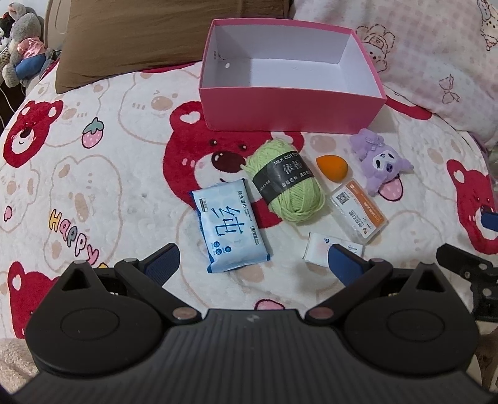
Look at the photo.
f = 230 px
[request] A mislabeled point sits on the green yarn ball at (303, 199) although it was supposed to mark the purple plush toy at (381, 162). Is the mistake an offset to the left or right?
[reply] Left
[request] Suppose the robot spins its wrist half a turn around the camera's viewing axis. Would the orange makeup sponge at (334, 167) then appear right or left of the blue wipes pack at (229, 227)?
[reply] Left
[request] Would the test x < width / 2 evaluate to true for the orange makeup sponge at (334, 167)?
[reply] No
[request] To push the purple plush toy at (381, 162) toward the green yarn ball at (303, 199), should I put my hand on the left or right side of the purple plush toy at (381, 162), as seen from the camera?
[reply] Right
